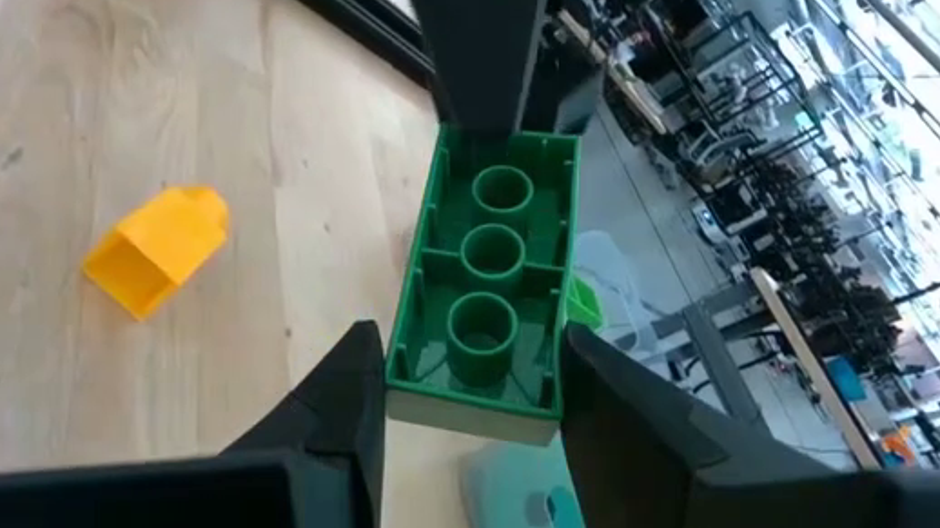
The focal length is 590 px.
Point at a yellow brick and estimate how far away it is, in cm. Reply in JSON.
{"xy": [158, 245], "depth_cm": 21.5}
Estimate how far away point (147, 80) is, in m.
0.297
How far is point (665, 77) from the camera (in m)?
4.969
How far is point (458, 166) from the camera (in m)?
0.126
